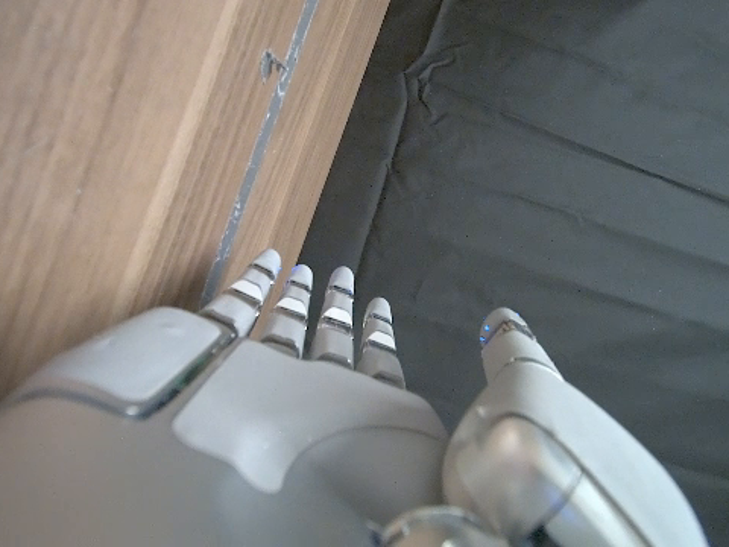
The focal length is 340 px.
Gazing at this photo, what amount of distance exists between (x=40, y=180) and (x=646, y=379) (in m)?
0.669

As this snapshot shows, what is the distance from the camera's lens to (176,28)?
0.118 m

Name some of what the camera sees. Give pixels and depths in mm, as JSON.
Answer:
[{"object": "table", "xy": [37, 167], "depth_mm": 87}]

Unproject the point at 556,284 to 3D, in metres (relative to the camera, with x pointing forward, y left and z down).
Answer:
(0.488, -0.276, 0.016)

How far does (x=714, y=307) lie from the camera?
0.496 m

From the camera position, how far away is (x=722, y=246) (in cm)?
49.4

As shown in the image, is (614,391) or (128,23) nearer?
(128,23)

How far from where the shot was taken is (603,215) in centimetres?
48.8

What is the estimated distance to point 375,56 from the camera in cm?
48.1

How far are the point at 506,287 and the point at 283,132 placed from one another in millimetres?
371

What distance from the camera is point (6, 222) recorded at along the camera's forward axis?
8.4cm

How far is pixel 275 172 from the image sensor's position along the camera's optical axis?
0.868 feet

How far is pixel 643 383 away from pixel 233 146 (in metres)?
0.615

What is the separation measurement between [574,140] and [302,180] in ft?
1.291

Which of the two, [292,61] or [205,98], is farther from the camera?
[292,61]

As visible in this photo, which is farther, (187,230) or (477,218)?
(477,218)

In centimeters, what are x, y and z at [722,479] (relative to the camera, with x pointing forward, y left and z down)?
(51.2, -54.7, 29.2)

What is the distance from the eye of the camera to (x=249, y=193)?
229 millimetres
